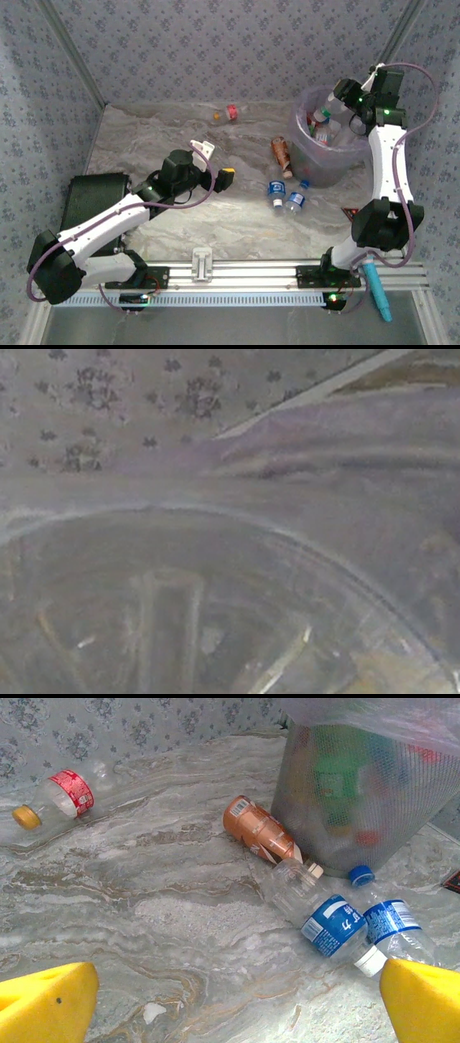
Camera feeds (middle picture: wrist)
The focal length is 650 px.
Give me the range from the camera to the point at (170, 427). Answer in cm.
Roughly 52.8 cm.

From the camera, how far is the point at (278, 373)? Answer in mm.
The point at (278, 373) sits about 509 mm away.

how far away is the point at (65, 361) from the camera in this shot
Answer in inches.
Roughly 17.2 in.

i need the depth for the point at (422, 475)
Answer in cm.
15.0 cm, roughly.

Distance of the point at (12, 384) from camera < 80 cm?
yes

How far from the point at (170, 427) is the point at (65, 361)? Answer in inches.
Straight line: 4.6 in.

